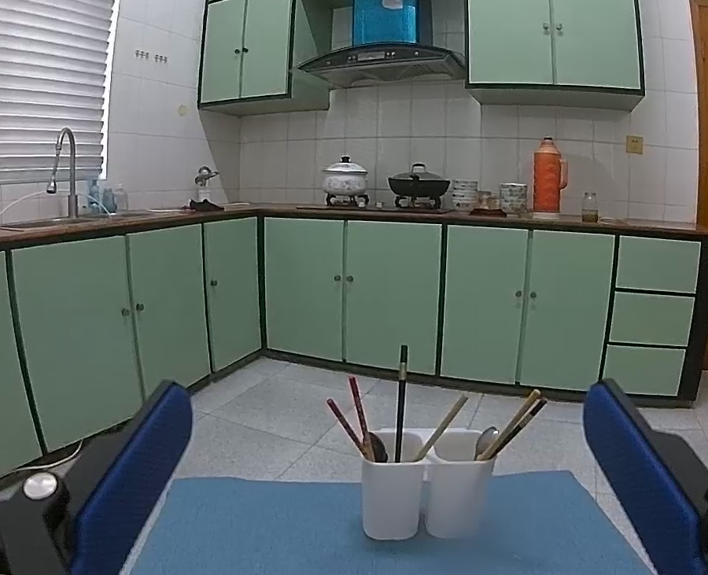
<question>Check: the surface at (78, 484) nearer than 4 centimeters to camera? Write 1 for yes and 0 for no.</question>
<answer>0</answer>
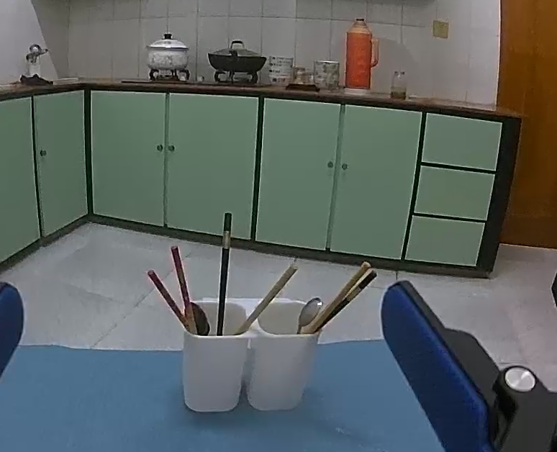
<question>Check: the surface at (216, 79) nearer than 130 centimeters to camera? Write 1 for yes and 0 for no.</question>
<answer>0</answer>
